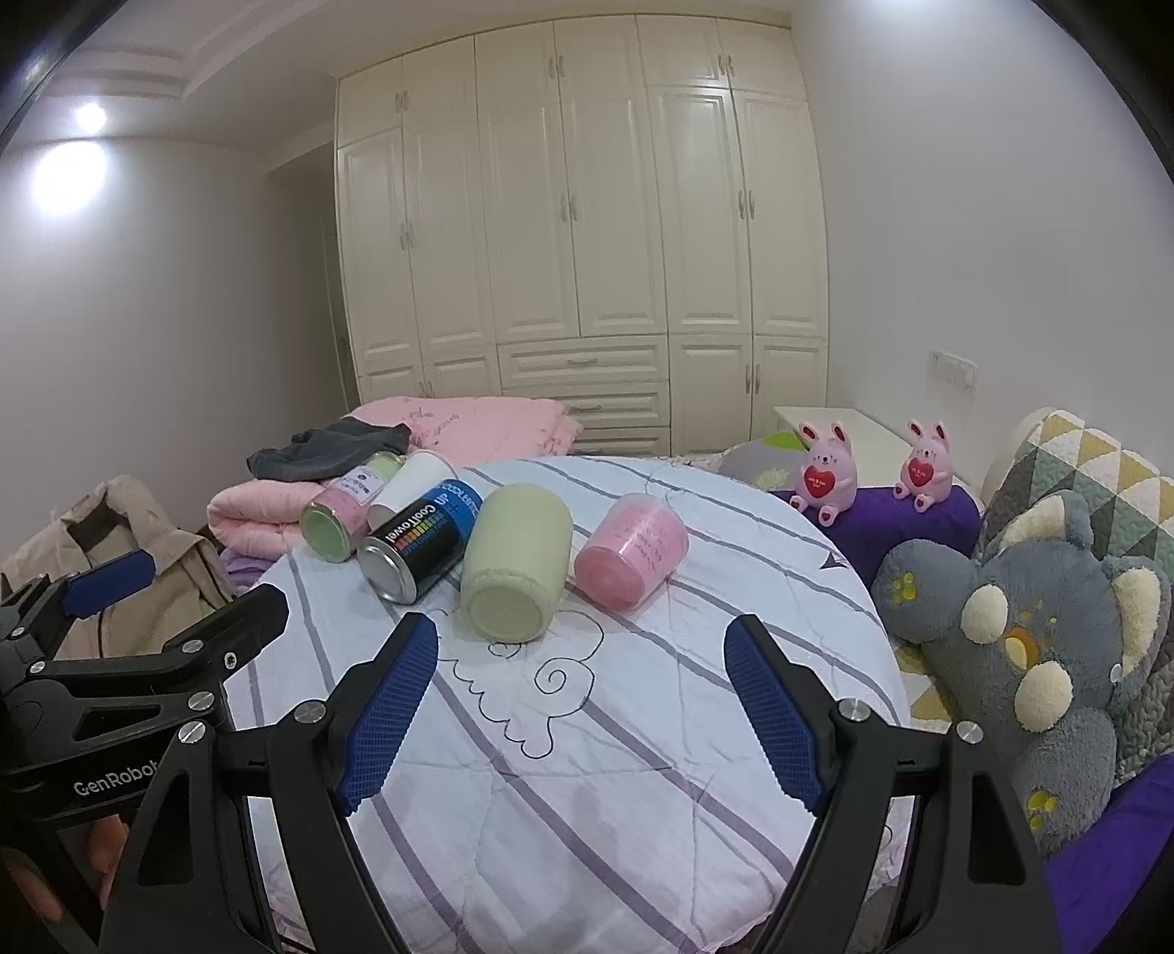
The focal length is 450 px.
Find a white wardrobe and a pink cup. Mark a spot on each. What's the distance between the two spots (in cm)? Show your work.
White wardrobe: at (585, 213), depth ≈ 170.3 cm
Pink cup: at (637, 544), depth ≈ 30.2 cm
Gap in the image plane ≈ 130.1 cm
Depth gap = 170.3 - 30.2 = 140.1 cm
Distance = √(gap in the image plane² + depth gap²) = √(130.1² + 140.1²) = 191.2 cm
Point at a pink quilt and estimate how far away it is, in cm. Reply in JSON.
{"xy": [254, 518], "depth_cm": 99.0}
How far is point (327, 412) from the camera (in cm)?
322.1
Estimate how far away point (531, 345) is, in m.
2.00
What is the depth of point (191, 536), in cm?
65.3
